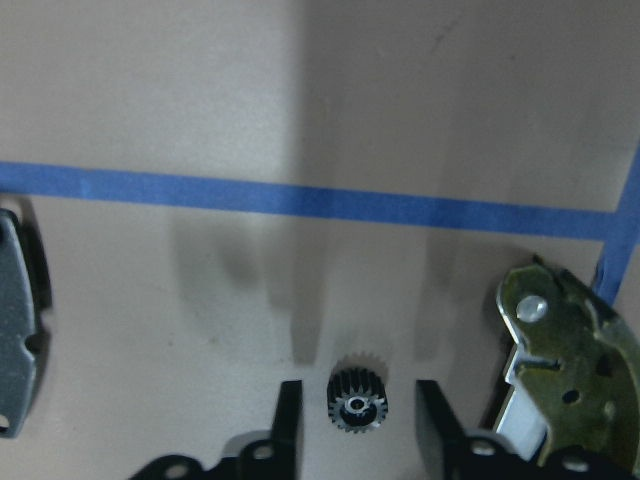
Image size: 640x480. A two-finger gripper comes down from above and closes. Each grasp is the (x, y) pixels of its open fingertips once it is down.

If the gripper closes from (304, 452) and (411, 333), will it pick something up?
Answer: Yes

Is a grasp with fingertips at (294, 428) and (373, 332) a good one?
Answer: No

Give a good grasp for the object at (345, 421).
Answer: [[296, 404], [414, 389]]

